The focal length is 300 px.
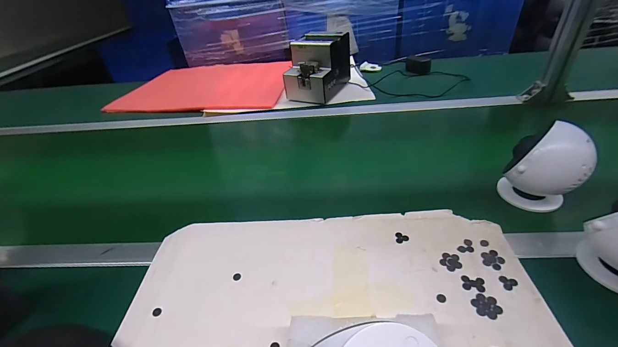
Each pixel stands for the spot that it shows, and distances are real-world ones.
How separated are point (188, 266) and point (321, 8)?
98.8cm

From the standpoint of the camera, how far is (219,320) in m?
0.357

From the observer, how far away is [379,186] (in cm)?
125.7

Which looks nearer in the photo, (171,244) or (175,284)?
(175,284)

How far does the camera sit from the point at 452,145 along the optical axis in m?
1.047

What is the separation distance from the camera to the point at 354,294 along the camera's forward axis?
366 mm

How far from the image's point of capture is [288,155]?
1279 mm

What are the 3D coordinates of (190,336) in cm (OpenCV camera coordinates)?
(-13.7, 18.9, 34.5)

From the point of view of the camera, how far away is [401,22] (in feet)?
3.512

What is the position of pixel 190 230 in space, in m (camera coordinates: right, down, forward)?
(-0.184, 0.089, 0.464)

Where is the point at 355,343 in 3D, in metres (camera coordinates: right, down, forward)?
(0.030, 0.111, 0.195)

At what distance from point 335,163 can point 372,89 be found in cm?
47.5

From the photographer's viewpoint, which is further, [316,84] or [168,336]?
[316,84]

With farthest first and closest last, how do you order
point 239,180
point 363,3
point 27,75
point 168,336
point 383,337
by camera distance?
point 27,75 > point 239,180 > point 363,3 > point 168,336 > point 383,337

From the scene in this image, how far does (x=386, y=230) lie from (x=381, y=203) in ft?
2.766

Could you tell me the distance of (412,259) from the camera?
397mm

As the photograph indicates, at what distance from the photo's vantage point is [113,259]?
440mm

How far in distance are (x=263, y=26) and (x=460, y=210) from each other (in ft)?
3.203

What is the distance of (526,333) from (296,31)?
3.576 ft

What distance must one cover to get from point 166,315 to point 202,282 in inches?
2.18

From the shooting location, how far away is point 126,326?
14.21 inches

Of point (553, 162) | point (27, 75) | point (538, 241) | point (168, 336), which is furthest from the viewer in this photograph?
point (27, 75)

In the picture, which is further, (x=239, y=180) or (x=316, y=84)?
(x=239, y=180)
